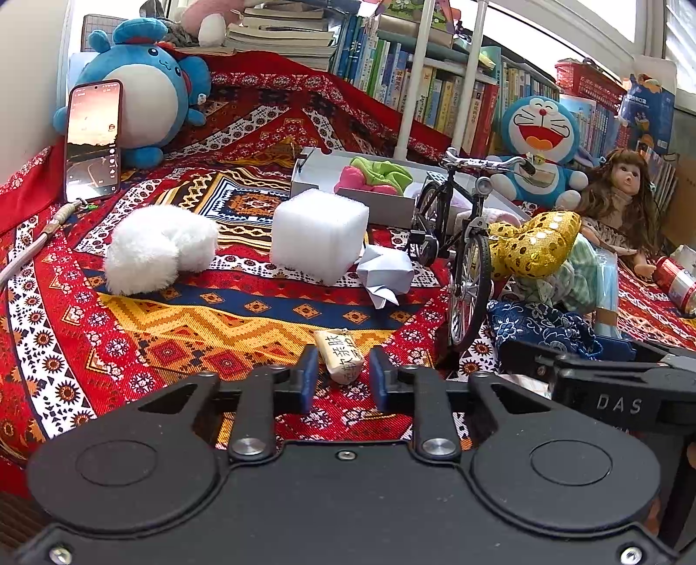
- Which has the larger depth value, the patterned red blanket seen at (x=182, y=322) or the crumpled white paper seen at (x=384, y=274)? Answer in a sentence.
- My answer is the crumpled white paper.
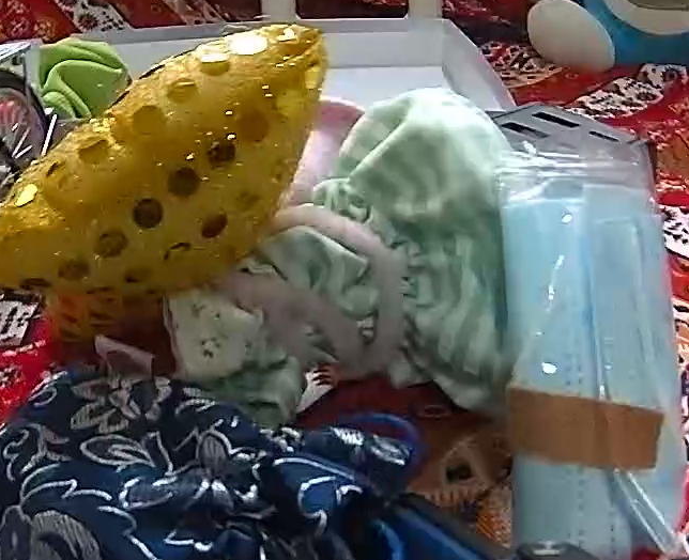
- Which has the larger depth value, point (x=678, y=402) or the dark blue flowered cloth pouch seen at (x=151, y=514)? Answer in a sentence.
- My answer is point (x=678, y=402).
